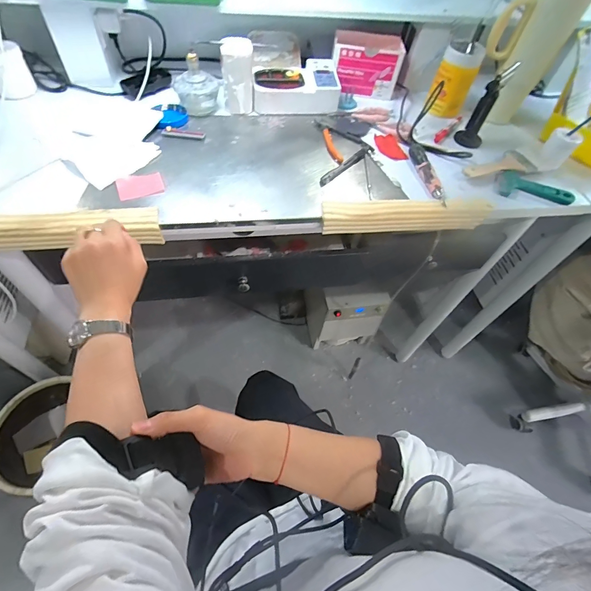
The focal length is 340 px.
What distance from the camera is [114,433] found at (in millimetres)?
298

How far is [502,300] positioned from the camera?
106.3 centimetres

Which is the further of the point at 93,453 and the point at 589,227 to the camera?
the point at 589,227

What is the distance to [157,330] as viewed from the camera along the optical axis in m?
1.263

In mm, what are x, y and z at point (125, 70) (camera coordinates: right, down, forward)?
(-398, -527, 781)

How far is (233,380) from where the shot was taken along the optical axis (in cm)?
125.6

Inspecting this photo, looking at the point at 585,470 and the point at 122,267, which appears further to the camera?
the point at 585,470

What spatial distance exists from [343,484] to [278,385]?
42.9 centimetres

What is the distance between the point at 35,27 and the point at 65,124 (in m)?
0.294

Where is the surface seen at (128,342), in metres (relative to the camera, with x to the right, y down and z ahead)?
(-0.182, 0.051, 0.367)

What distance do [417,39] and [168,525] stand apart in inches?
37.76

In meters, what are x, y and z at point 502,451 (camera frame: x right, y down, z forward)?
(0.708, 0.534, 1.195)

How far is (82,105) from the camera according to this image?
27.07 inches

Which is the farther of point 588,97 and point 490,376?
point 490,376

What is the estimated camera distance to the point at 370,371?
1.243m

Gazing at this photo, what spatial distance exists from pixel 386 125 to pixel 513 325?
1.129 metres

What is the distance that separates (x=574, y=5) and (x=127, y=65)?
894 millimetres

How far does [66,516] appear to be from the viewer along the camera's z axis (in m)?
0.241

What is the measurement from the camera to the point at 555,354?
1155mm

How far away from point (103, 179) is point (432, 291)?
86.1 centimetres

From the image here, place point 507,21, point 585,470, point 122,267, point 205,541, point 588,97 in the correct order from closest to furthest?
point 122,267
point 205,541
point 507,21
point 588,97
point 585,470

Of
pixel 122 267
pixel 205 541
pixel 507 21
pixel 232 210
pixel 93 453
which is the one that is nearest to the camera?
pixel 93 453

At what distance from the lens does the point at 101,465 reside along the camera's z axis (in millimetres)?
273
